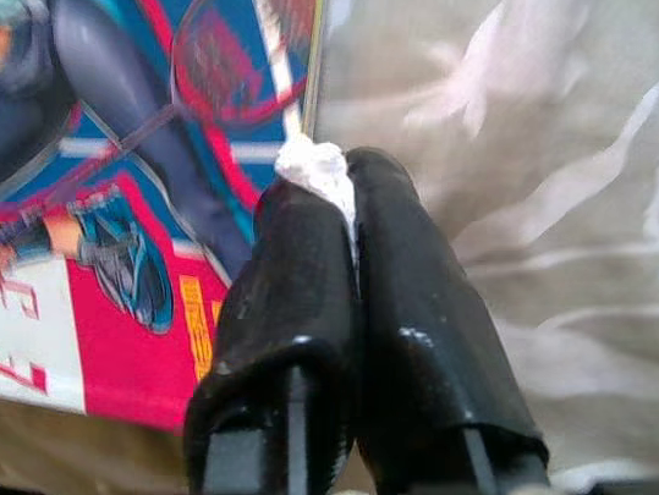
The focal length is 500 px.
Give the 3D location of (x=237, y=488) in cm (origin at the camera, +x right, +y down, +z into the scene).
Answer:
(-1.2, 3.2, 6.5)

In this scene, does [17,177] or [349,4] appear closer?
[349,4]

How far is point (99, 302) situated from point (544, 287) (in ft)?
0.404

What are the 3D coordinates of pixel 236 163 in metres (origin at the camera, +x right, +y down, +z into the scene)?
(-0.025, -0.022, 0.130)

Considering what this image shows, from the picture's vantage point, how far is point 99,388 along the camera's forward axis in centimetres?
14.3

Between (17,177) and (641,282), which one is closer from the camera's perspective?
(641,282)

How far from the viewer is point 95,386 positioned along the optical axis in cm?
14.3

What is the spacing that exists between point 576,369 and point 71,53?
162 millimetres

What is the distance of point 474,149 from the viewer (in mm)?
124

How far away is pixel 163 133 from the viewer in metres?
0.135

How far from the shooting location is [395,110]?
128 millimetres

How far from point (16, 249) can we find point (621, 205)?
0.549 ft

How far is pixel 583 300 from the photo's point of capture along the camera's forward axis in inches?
4.99

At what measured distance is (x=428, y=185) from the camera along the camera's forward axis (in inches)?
4.96

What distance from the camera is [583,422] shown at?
0.421ft

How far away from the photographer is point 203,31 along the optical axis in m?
0.129

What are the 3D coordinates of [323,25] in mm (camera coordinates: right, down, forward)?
(-2, -57, 124)

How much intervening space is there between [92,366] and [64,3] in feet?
0.338

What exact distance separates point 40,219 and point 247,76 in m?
0.075
